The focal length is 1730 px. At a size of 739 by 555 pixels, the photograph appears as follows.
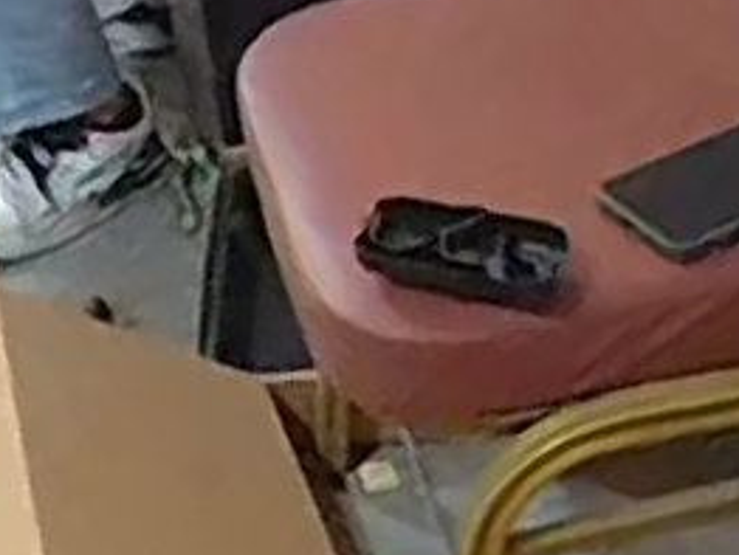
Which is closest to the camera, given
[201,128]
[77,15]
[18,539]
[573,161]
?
[18,539]

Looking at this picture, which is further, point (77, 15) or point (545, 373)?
point (77, 15)

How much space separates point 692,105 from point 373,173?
28.1 cm

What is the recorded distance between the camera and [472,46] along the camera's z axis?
133.6 centimetres

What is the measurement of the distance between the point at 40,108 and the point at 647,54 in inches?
28.44

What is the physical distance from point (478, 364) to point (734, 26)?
409 millimetres

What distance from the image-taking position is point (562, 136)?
1330mm

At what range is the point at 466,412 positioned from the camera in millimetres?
945

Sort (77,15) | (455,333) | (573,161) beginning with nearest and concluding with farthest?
(455,333), (573,161), (77,15)

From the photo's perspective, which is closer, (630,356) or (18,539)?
(630,356)

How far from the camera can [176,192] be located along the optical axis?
185.5cm

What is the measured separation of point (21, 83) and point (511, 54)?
1.991ft

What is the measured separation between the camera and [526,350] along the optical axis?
36.40 inches

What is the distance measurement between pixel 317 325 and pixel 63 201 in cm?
87.5

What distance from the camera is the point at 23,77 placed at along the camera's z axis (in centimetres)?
171.8

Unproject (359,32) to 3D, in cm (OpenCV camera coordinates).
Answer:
(-0.8, -19.4, 136.4)

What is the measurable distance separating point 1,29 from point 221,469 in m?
0.55

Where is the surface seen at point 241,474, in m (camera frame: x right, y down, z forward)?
(-0.101, 0.155, 1.367)

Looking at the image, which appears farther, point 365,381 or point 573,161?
point 573,161

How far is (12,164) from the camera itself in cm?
177.0

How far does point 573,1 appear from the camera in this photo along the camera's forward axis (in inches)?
50.62

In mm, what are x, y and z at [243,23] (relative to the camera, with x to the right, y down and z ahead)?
(-129, -263, 1791)

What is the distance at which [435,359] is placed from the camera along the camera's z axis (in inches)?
36.56
